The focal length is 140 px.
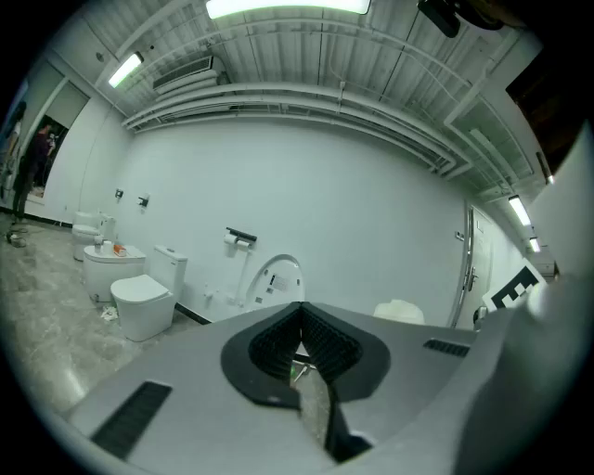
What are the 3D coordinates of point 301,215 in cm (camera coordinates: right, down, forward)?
(2.6, -19.2, 127.3)

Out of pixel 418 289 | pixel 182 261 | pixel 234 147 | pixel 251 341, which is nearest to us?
pixel 251 341

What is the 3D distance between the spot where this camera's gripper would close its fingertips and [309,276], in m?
1.128

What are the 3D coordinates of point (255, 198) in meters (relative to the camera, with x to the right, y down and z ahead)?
(-0.416, -0.367, 1.308)

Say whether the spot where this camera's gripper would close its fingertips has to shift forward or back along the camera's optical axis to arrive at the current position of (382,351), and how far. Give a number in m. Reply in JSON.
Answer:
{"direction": "back", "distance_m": 0.065}

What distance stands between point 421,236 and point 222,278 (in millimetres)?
2087

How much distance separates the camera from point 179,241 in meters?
1.275

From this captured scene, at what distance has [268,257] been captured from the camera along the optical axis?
1.228 metres

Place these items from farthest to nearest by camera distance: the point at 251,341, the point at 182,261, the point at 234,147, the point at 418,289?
the point at 234,147 → the point at 418,289 → the point at 182,261 → the point at 251,341

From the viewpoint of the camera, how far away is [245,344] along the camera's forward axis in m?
0.053

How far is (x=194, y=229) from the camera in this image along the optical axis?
1.287 meters

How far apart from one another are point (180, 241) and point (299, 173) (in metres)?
1.475

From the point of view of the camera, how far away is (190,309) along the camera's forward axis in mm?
1177

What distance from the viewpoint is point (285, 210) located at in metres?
1.284

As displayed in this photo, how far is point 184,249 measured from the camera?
126.2 cm

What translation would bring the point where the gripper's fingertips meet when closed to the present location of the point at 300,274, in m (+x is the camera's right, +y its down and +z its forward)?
(0.006, 0.241, 0.959)

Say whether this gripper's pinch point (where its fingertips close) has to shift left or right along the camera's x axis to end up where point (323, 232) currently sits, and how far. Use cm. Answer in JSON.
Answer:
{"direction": "right", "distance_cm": 21.8}

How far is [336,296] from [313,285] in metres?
0.234

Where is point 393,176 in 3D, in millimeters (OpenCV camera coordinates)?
(1050, -666, 1313)

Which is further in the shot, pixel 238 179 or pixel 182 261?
pixel 238 179

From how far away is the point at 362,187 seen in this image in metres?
1.299

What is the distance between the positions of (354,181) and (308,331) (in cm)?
147.8

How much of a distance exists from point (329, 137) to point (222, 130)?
4.589 ft

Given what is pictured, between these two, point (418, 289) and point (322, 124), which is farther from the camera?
point (322, 124)

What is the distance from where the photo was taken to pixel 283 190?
131.1cm

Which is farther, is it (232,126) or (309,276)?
(232,126)

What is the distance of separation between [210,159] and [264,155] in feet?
2.303
